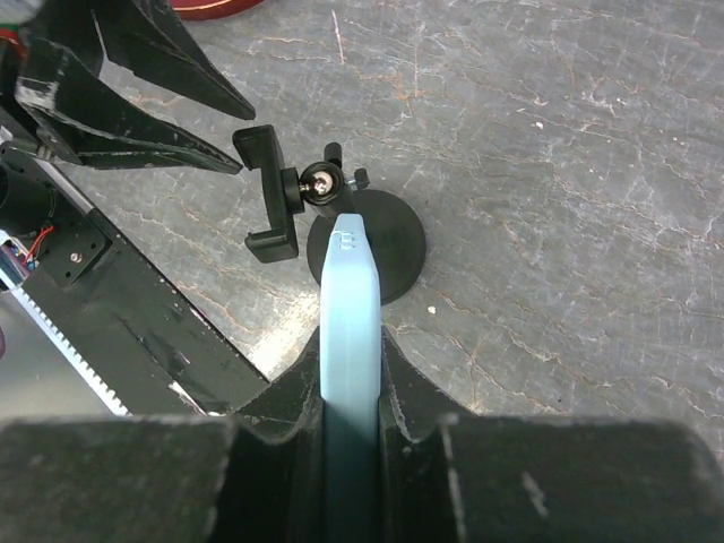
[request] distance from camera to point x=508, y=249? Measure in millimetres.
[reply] ~400 millimetres
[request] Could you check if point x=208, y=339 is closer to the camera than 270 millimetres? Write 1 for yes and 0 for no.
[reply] 0
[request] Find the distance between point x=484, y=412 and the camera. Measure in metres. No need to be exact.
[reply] ~0.38 metres
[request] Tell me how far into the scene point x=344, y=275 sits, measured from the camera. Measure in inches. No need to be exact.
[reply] ~4 inches
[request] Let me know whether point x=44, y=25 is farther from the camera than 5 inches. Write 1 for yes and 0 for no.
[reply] 1
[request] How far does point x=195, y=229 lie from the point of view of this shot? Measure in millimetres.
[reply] ~458 millimetres
